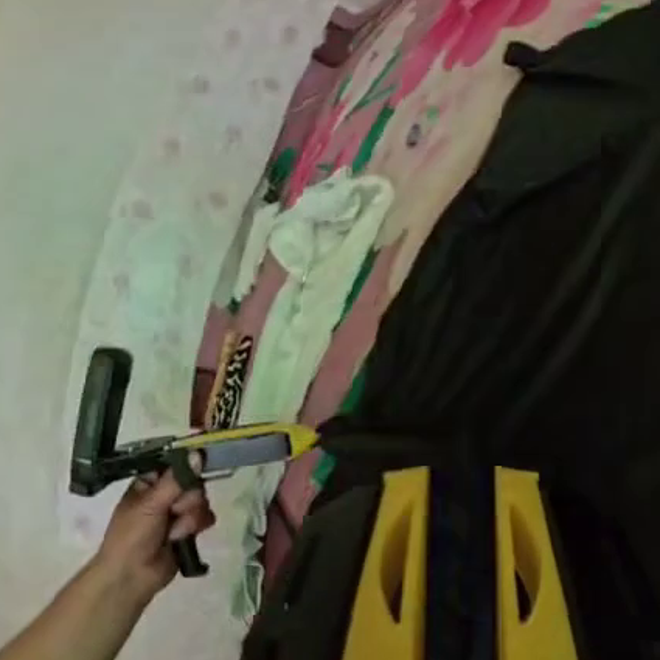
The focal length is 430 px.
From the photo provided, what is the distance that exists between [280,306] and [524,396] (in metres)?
0.669

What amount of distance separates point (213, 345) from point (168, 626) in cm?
153.5

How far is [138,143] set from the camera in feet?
6.407

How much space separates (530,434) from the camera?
0.237 meters

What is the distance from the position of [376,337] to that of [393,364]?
0.209ft

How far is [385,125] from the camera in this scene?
822 mm

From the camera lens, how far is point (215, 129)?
2027 mm

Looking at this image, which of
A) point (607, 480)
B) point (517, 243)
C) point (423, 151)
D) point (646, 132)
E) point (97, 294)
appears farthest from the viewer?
point (97, 294)

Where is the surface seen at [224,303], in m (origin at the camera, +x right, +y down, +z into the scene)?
(-0.489, -0.135, 2.078)

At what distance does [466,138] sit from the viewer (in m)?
0.486

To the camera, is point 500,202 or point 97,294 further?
point 97,294

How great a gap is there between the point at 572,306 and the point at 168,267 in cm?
201.6

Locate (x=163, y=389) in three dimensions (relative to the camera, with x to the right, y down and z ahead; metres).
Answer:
(-0.795, 0.236, 2.051)

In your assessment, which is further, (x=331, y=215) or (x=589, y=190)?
(x=331, y=215)

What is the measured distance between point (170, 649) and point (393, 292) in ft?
8.414

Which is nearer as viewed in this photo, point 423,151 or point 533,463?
point 533,463

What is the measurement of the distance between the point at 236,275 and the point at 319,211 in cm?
143.6

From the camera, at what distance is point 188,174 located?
6.631 feet

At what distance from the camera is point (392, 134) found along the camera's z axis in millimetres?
757

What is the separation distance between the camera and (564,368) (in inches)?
9.08

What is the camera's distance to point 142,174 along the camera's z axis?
1967 millimetres

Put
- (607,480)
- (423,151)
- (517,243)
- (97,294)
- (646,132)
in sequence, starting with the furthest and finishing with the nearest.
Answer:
(97,294)
(423,151)
(517,243)
(646,132)
(607,480)

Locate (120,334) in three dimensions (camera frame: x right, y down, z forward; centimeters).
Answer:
(-96.9, -3.0, 198.6)
